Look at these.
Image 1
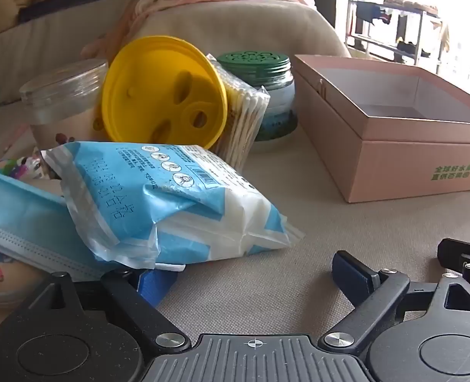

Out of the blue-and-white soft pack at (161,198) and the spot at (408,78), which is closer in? The blue-and-white soft pack at (161,198)
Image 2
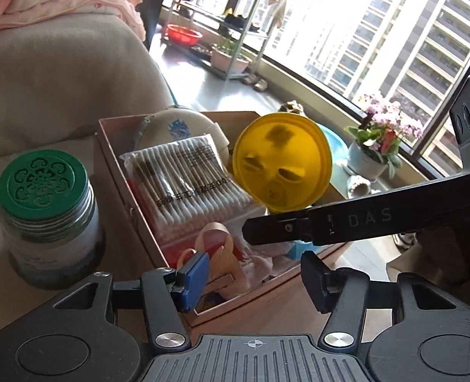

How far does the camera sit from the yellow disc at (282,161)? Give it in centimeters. Roughly 28.3 centimetres
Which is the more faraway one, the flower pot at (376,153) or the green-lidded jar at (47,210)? The flower pot
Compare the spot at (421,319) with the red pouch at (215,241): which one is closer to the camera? The spot at (421,319)
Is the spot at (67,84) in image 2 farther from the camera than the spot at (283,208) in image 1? Yes
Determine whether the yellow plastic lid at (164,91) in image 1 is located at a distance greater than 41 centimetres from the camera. No
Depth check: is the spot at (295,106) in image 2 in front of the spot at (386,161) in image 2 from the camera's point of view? No
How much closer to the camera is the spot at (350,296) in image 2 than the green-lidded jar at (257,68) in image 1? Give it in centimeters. 13.5 centimetres
